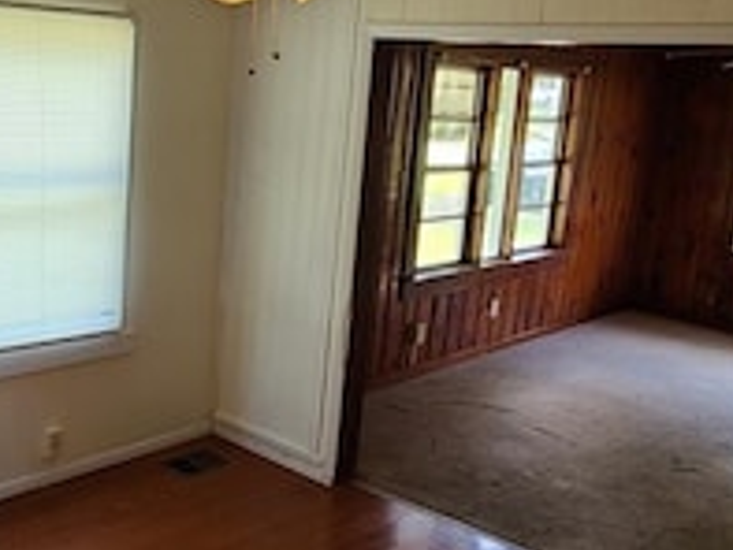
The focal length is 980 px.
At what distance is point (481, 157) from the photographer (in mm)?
6364

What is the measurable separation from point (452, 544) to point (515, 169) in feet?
10.9

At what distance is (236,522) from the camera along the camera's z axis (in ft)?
13.0

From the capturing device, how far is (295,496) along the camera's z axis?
425cm

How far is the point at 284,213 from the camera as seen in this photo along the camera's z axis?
4.40 metres

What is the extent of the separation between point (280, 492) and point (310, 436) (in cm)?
32

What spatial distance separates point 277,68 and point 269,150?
1.20ft

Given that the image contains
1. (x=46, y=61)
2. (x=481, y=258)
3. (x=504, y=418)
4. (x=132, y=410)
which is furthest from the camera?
(x=481, y=258)

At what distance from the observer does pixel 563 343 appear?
7312 mm

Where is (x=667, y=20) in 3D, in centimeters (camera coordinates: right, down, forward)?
(98, -85, 338)

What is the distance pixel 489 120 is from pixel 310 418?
2707mm

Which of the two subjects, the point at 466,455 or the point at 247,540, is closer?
the point at 247,540

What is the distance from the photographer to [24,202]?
3.70 meters

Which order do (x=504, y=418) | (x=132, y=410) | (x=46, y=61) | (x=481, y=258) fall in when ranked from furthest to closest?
(x=481, y=258)
(x=504, y=418)
(x=132, y=410)
(x=46, y=61)

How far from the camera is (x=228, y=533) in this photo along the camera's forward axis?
12.6 ft

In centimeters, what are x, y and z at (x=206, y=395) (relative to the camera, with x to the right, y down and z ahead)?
(-81, 59, 476)

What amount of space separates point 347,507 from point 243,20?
86.7 inches

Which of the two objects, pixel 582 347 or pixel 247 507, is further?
pixel 582 347

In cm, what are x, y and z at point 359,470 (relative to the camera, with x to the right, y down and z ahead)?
(-6, 92, 464)

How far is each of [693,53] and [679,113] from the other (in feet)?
1.88

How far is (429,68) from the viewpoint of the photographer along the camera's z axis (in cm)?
467

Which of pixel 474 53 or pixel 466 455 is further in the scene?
pixel 474 53

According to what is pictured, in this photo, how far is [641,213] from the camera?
8381 millimetres
